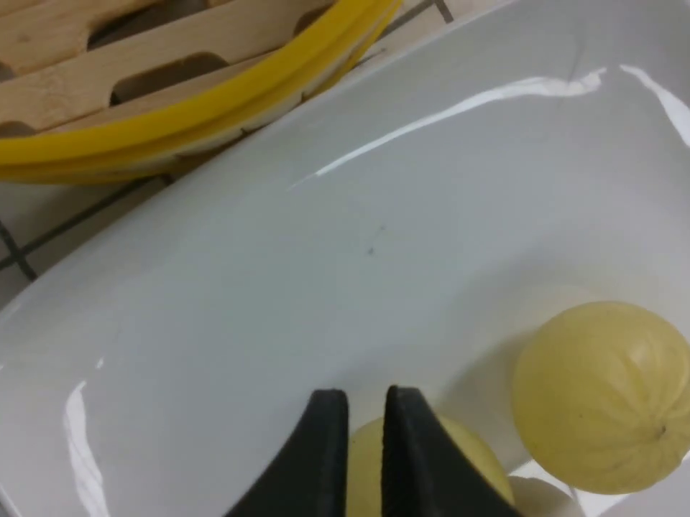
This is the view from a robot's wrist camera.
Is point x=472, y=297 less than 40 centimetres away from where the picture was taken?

Yes.

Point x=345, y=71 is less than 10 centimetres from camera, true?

No.

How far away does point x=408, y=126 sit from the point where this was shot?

18.7 centimetres.

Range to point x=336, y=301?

19.2 centimetres.

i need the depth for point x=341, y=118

17.9 centimetres.

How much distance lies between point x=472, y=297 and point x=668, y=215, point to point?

6.6 centimetres.

